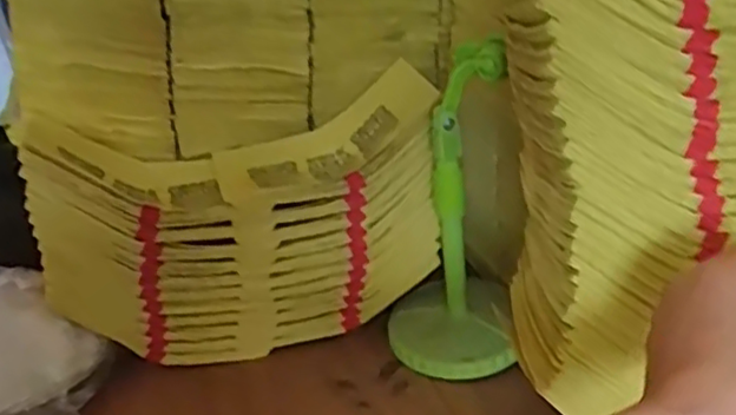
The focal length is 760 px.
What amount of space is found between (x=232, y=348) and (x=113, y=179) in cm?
18.1

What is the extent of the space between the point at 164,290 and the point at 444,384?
0.792 feet

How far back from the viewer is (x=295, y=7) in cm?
72.0

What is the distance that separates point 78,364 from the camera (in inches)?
22.99

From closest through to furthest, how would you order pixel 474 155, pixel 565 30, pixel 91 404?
pixel 565 30
pixel 91 404
pixel 474 155

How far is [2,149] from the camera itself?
0.72m

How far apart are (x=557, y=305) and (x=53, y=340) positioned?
0.38 m

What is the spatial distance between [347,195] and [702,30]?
305 mm

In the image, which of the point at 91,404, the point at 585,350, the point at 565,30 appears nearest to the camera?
the point at 565,30

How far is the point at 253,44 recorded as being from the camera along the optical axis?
0.70m

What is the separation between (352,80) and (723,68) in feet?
1.29

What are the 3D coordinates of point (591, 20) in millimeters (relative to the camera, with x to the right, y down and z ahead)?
(118, -99, 399)

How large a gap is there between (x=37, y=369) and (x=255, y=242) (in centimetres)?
18.6

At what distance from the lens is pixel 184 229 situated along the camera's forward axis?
23.54 inches

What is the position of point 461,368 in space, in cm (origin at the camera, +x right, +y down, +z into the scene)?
(7.8, 13.4, 62.7)

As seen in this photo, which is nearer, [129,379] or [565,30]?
[565,30]

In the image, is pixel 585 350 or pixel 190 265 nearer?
pixel 585 350

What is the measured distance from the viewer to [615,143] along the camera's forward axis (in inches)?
16.54

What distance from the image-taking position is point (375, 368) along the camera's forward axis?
2.082ft

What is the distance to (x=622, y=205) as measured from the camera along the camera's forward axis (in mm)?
432

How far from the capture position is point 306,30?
0.72 metres

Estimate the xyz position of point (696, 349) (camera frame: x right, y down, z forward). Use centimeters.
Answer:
(14.8, 6.4, 34.0)

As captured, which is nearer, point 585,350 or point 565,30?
point 565,30
